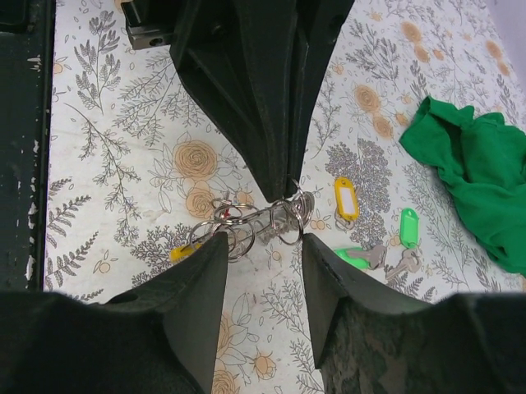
1. Trimming one side off the image so that the yellow tag at [346, 196] is cut out, which side goes, the left or right?
right
2. Poking the green cloth at [477, 155] so it moves toward the image's vertical centre line: right or left side?
right
3. If I tell the robot to shift its gripper rightward in the camera frame, will that help it reach the yellow tag at [346, 196]?
yes
